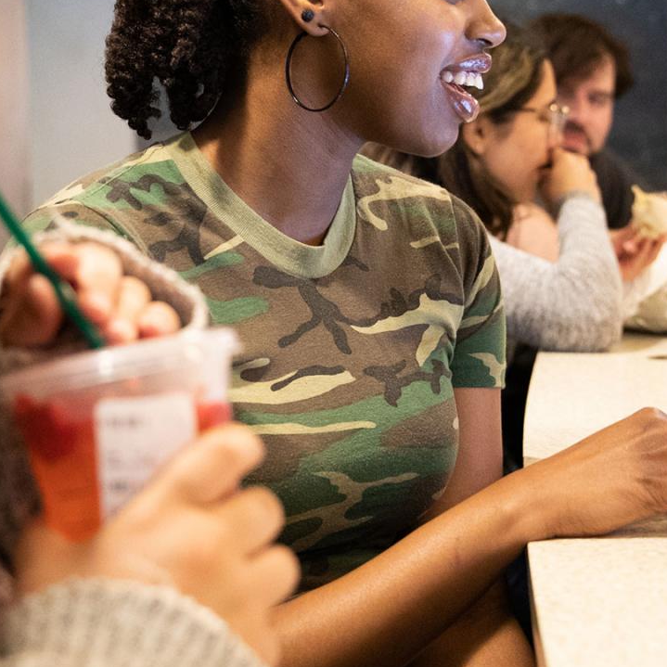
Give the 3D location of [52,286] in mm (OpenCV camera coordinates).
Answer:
(-140, -24, 808)

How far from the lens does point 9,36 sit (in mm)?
5654

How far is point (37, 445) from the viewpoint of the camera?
73 cm

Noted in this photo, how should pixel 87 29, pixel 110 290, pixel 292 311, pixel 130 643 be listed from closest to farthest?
pixel 130 643 < pixel 110 290 < pixel 292 311 < pixel 87 29

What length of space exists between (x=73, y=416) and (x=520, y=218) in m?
2.02

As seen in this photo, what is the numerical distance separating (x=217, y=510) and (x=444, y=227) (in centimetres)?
88

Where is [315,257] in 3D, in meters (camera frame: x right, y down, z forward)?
(-0.02, -0.07, 1.43)

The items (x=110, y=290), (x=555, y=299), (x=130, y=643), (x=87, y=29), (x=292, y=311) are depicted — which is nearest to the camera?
(x=130, y=643)

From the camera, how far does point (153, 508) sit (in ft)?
2.24

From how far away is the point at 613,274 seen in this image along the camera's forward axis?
7.55 feet

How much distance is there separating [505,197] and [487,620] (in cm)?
136

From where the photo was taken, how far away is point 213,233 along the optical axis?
1400mm

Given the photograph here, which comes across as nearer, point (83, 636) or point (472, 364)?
point (83, 636)

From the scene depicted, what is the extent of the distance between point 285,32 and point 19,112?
4.11m

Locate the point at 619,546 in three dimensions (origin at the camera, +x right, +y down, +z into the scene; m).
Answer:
(0.21, 0.16, 1.17)

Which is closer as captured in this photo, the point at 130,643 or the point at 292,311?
the point at 130,643

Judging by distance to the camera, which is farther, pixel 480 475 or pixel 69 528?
pixel 480 475

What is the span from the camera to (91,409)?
2.28 ft

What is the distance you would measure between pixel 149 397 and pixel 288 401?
67cm

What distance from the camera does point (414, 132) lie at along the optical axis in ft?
5.12

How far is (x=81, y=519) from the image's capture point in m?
0.71

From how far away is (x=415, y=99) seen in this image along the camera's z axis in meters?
1.54

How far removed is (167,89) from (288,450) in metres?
0.44
